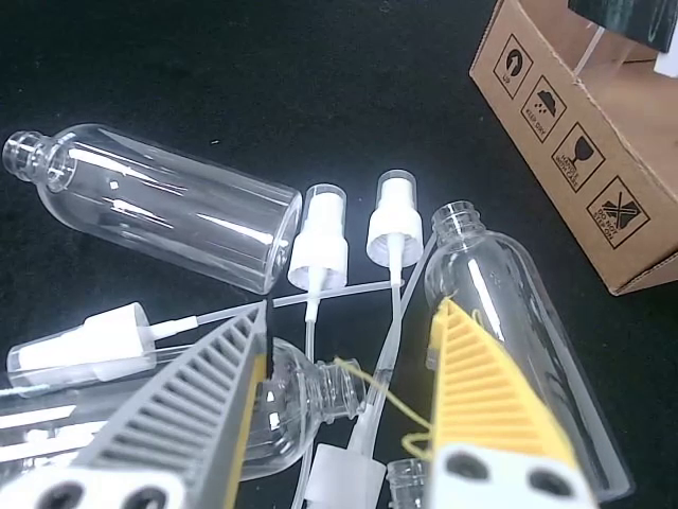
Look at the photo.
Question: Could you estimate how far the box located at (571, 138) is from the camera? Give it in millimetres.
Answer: Approximately 220 millimetres.

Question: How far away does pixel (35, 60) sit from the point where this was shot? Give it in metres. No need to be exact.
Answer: Roughly 0.27 metres.

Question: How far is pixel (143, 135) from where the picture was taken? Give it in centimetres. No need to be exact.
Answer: It's 25 centimetres away.

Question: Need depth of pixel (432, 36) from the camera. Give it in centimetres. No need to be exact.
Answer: About 32 centimetres from the camera.

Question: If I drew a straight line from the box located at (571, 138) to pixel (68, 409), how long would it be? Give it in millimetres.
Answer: approx 231 millimetres

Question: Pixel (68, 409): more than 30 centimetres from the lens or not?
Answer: nope

